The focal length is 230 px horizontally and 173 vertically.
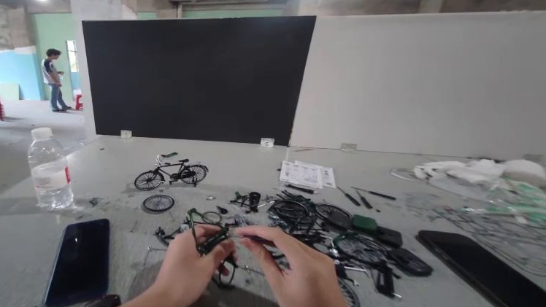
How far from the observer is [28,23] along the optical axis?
279.8 cm

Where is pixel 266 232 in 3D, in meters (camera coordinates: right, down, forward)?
(-0.014, 0.116, 0.306)

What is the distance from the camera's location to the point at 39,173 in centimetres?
34.5

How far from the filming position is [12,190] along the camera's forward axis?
38.6cm

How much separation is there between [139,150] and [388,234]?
66.2 centimetres

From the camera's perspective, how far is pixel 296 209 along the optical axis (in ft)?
1.892

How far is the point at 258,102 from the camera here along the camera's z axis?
2.919 feet

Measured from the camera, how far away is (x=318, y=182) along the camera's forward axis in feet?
2.404

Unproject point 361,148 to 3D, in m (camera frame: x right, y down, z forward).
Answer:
(0.306, -0.045, 1.078)

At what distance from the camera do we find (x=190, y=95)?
0.907 m

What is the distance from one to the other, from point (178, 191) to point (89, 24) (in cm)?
82.1

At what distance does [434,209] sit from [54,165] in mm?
858

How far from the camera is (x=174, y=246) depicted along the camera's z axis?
31.4 centimetres

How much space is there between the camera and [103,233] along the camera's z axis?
376mm

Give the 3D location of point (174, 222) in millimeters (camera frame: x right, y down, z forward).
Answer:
(-184, 178, 441)
